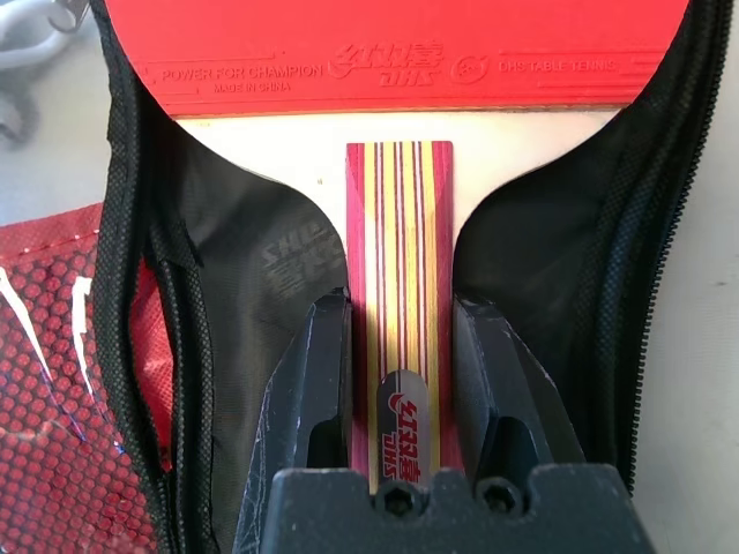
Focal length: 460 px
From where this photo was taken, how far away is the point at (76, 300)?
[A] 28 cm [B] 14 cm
[B] 14 cm
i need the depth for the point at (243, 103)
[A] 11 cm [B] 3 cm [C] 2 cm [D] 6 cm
[A] 11 cm
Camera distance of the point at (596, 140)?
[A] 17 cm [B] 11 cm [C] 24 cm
[B] 11 cm
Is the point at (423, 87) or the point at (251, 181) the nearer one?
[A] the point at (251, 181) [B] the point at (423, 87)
[B] the point at (423, 87)
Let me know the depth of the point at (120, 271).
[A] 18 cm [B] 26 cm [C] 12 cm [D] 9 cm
[C] 12 cm
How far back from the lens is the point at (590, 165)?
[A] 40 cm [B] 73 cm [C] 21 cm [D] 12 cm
[D] 12 cm
